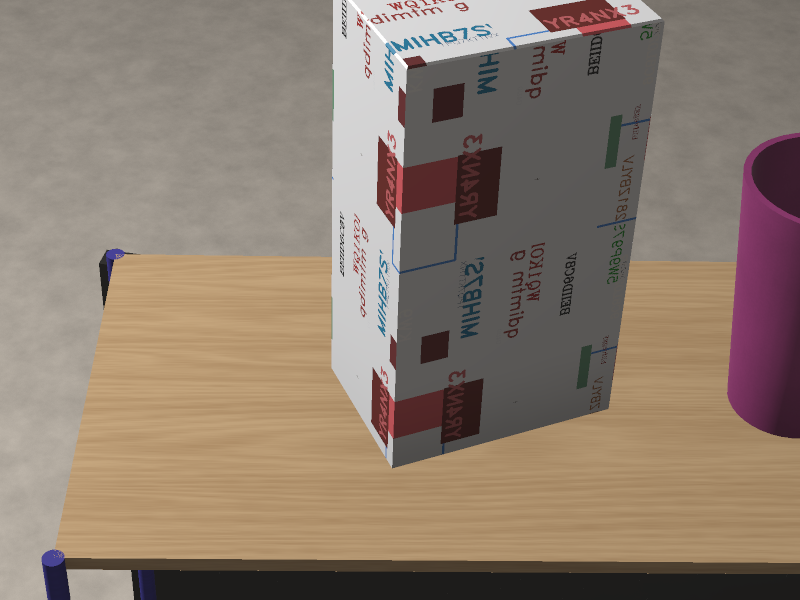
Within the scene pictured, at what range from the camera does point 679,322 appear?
0.711 metres

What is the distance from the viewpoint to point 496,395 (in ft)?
2.069

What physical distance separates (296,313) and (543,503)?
15.2 centimetres

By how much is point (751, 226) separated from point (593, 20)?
10.9cm

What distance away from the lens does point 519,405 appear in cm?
64.0

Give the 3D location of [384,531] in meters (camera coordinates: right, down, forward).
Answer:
(-0.006, 0.087, 0.605)

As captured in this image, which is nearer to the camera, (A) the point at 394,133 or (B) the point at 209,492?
(A) the point at 394,133

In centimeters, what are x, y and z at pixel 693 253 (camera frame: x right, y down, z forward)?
(48.9, -7.8, 268.7)

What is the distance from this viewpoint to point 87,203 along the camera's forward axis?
2.750m

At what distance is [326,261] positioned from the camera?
2.425ft

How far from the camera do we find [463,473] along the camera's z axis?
631 millimetres

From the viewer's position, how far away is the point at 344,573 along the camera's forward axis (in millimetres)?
1504

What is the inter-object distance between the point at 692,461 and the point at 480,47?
0.666 feet

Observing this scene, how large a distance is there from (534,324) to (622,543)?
89 mm

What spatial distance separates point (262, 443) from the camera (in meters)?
0.641

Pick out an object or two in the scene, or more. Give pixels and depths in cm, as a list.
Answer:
- box (483,210): 57.1 cm

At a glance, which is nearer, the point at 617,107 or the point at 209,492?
the point at 617,107

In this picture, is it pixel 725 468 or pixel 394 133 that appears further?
pixel 725 468
